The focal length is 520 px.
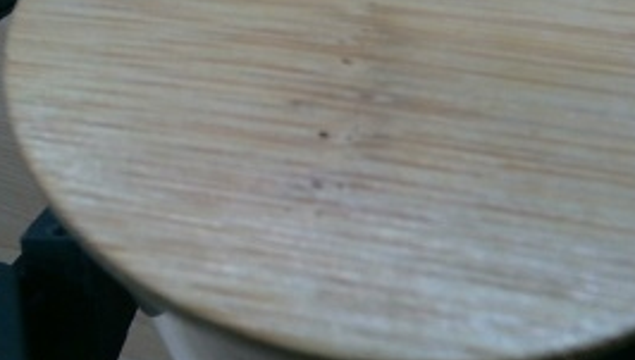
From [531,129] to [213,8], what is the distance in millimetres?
45

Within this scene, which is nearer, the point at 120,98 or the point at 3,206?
the point at 120,98

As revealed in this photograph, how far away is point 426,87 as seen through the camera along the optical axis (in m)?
0.066

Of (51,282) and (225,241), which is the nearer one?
(225,241)

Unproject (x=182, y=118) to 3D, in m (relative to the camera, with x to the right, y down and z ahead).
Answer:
(-0.016, -0.007, 0.061)

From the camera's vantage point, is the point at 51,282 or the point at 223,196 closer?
the point at 223,196

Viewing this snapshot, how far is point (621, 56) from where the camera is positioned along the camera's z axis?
0.070m

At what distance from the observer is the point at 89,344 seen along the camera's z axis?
86 mm

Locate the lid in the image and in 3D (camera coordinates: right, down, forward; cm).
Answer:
(387, 94), at (0.9, -1.1, 6.5)

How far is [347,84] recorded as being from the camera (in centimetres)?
6.5

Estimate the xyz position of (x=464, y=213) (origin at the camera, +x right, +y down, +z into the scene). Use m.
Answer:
(0.016, 0.004, 0.058)

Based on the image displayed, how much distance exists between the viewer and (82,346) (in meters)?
0.086

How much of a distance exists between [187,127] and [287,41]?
0.061 ft

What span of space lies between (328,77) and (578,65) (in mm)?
33

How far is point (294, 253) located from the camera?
54 mm

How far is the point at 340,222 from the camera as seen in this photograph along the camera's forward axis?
56mm

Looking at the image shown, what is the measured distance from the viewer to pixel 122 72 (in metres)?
0.063
